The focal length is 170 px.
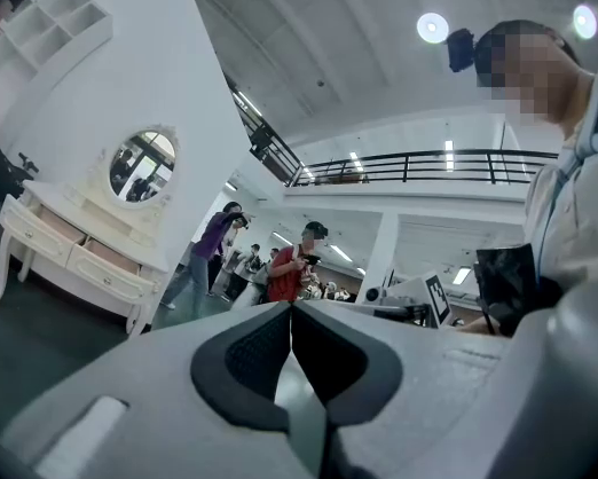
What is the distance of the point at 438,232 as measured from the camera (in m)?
2.152

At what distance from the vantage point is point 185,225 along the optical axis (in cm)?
127.3

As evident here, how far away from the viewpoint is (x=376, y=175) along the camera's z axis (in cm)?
290.0

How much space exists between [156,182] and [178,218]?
32.7 centimetres

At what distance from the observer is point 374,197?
243.3 cm

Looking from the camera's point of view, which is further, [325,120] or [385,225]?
[325,120]

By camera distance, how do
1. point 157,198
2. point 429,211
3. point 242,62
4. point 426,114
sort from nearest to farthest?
point 157,198 < point 429,211 < point 426,114 < point 242,62

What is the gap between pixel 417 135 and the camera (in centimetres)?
344.2

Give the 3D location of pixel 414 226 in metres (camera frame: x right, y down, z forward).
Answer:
(1.697, -0.158, 2.292)

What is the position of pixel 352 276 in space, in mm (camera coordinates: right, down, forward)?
(1820, 1299, 5831)

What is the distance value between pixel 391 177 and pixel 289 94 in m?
3.863

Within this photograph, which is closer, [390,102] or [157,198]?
[157,198]

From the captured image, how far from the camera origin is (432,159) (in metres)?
2.316

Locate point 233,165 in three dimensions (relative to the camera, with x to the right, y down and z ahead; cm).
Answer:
(-62.2, -68.6, 146.6)

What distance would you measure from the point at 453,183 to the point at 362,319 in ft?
8.692

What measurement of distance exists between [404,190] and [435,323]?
8.082ft

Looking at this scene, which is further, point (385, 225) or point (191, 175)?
point (385, 225)

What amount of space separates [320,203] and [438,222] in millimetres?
1933

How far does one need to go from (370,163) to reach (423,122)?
2103mm

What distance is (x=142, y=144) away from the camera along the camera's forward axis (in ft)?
2.903

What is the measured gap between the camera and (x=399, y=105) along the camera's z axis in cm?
309.4

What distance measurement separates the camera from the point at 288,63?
3120 mm

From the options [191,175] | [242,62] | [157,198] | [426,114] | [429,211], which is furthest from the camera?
[242,62]
